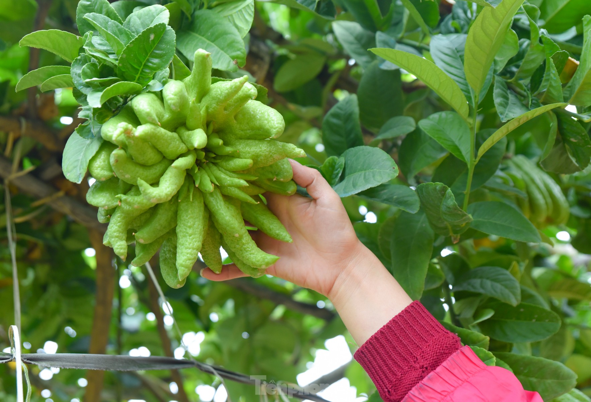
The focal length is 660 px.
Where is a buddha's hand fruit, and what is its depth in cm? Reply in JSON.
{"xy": [193, 175], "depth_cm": 55.4}
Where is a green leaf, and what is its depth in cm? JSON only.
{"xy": [428, 77], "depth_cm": 63.1}
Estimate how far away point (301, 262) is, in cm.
66.1
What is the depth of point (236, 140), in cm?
56.7
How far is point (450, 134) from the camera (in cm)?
68.5
